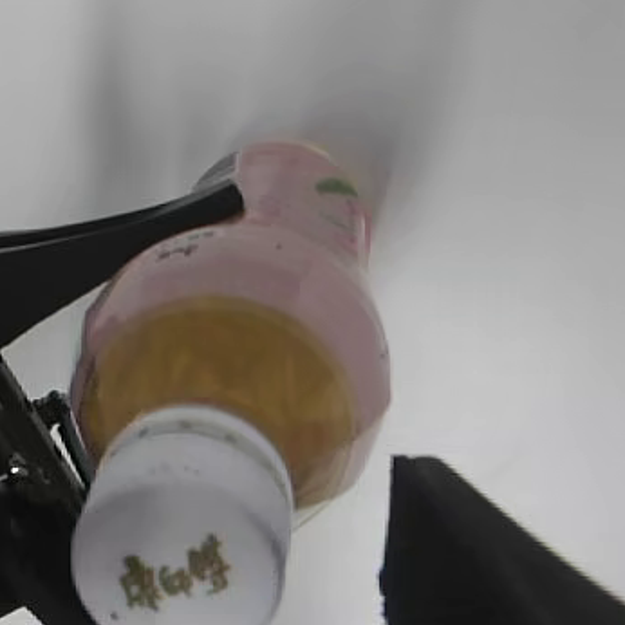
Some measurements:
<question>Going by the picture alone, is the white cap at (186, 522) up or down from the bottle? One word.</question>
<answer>Down.</answer>
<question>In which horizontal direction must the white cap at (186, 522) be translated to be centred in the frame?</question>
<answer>Right.</answer>
